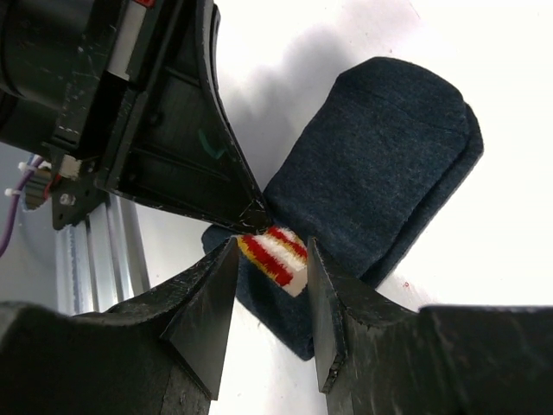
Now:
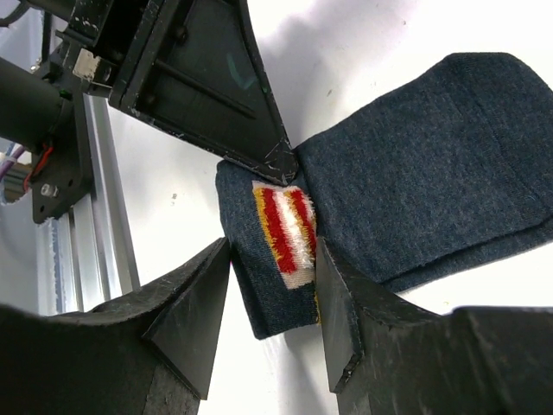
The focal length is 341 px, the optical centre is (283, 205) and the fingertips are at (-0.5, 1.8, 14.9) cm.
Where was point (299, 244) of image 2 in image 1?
[287, 257]
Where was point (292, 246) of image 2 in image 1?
[282, 262]
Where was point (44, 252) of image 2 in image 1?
[63, 255]
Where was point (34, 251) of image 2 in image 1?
[53, 254]
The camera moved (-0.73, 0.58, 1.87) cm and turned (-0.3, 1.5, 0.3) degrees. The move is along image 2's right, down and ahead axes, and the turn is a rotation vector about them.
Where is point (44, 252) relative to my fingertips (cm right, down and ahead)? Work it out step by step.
Same point in image 1: (63, 255)
Lens distortion: small
Without the rotation = (63, 255) rotated by (0.3, -1.5, -0.3) degrees = (51, 255)
Shift in x = 51 − 44 = 7 px, too small to triangulate
Estimated depth ≈ 27.6 cm
Right of the camera ≈ -19.7 cm
Down from the camera ≈ 3.8 cm
From the fingertips = (right, down, depth) − fingertips = (-19.7, 3.8, 27.6) − (-0.5, 1.8, 14.9) = (-19.2, 2.0, 12.7) cm
Is that point where the fingertips would close? no
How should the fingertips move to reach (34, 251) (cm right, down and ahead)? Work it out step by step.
Same point in image 1: (53, 254)
Lens distortion: small
Without the rotation = (53, 254) rotated by (0.3, -1.5, -0.3) degrees = (40, 254)
Shift in x = 40 − 34 = 6 px, too small to triangulate
Estimated depth ≈ 29.1 cm
Right of the camera ≈ -21.6 cm
Down from the camera ≈ 3.9 cm
From the fingertips = (right, down, depth) − fingertips = (-21.6, 3.9, 29.1) − (-0.5, 1.8, 14.9) = (-21.1, 2.1, 14.2) cm
Is that point where the fingertips would close? no
